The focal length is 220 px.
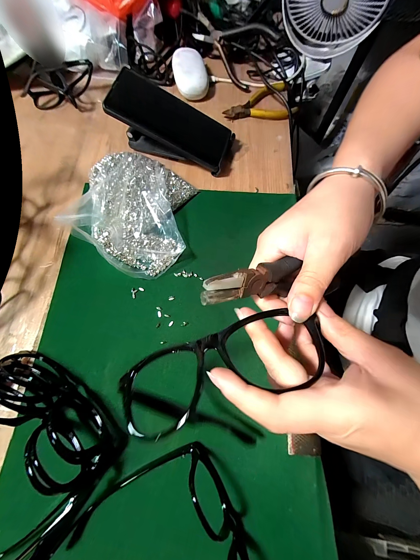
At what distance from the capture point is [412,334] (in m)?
0.234

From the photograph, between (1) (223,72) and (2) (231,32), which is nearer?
(2) (231,32)

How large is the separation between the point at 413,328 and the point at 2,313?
0.469m

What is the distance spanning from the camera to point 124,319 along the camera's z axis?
0.273 m

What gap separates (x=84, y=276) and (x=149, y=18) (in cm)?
44.4

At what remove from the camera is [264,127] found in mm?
369

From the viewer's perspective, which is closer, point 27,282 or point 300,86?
point 27,282

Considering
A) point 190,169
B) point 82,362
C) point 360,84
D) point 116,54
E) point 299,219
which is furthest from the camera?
point 360,84

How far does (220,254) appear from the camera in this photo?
0.300 metres

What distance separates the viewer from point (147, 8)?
36.8 centimetres

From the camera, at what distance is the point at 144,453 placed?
23.1cm

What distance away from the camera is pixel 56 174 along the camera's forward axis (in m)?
0.341

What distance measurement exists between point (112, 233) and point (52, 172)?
159 millimetres

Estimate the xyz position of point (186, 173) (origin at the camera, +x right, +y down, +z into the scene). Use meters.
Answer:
(-0.036, -0.162, 0.340)

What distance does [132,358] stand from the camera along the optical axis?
0.257 m

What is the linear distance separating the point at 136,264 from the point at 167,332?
9.7 centimetres

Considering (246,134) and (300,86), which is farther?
(300,86)

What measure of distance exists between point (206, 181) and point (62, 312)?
26.6cm

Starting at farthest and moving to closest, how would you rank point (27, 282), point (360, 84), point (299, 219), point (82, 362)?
point (360, 84)
point (27, 282)
point (82, 362)
point (299, 219)

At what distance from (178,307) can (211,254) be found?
8.3 cm

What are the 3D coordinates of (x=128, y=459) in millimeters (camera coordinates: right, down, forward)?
(-83, 184, 229)

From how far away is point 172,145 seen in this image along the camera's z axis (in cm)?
30.4

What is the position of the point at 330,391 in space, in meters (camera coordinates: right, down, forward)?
(0.060, 0.056, 0.112)
